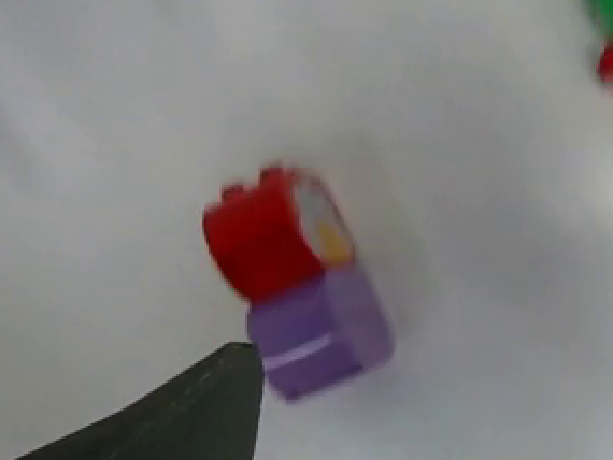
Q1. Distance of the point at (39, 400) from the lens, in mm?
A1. Around 384 mm

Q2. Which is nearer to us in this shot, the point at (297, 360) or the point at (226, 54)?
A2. The point at (297, 360)

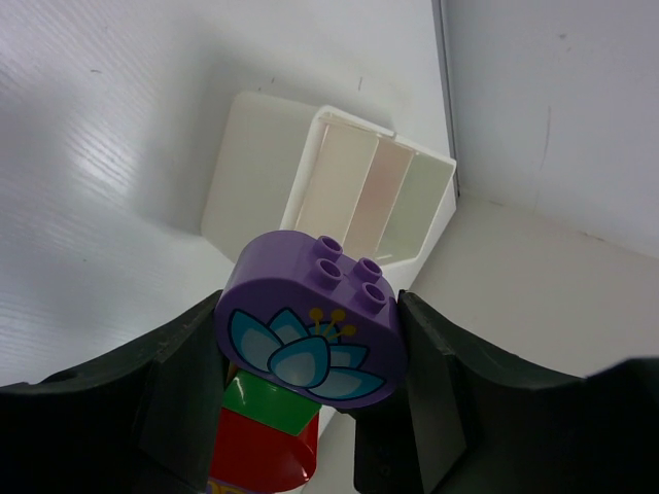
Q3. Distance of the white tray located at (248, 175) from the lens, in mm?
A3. Around 298 mm

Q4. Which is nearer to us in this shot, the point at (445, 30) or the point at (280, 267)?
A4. The point at (280, 267)

